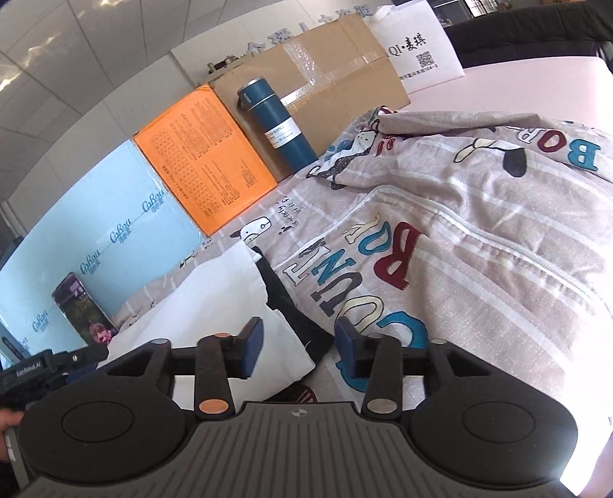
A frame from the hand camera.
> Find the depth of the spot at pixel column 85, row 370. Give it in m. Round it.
Around 0.20 m
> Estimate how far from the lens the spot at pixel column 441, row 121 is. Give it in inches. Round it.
Around 10 in
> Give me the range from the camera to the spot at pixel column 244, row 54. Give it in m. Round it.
Around 3.47 m
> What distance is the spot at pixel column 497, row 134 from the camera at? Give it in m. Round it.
Around 0.19 m
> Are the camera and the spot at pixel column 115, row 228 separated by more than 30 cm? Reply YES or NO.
YES
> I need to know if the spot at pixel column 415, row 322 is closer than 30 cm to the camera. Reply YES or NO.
YES
